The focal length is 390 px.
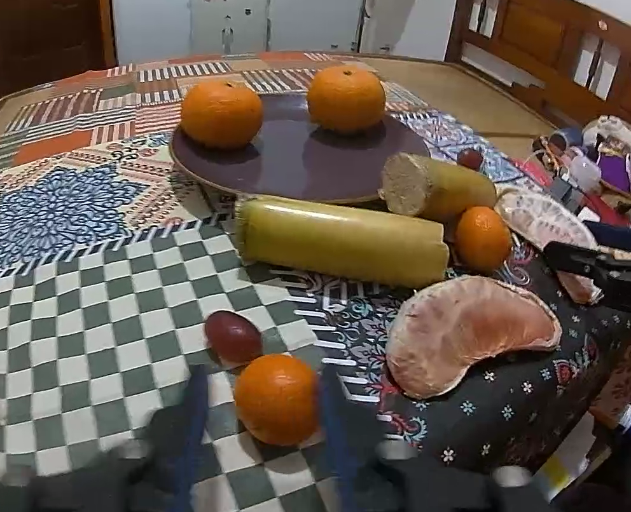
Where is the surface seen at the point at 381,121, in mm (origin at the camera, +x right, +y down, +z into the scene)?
(61, -120, 333)

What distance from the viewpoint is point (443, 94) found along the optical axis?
3.782ft

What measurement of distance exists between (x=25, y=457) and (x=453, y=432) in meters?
0.178

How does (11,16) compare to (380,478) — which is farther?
(11,16)

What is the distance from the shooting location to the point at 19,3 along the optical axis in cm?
153.8

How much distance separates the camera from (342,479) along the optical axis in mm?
73

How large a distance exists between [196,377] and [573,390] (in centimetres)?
19.9

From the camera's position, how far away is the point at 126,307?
176 millimetres

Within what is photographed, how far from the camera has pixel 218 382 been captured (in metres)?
0.152

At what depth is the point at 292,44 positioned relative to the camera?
6.682 feet

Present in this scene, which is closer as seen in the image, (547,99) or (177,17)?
(547,99)

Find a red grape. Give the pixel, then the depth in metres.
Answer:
(234, 336), 0.156 metres

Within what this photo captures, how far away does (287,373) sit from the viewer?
0.389 ft

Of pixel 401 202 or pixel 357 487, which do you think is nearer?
pixel 357 487

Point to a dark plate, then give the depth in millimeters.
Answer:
[298,154], 294 millimeters

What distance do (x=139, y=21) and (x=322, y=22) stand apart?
1.027 meters

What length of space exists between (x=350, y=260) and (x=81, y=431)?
14.3 cm

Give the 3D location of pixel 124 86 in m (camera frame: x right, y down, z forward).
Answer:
(-0.521, -0.489, 0.933)

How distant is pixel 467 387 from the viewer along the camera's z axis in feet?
0.527
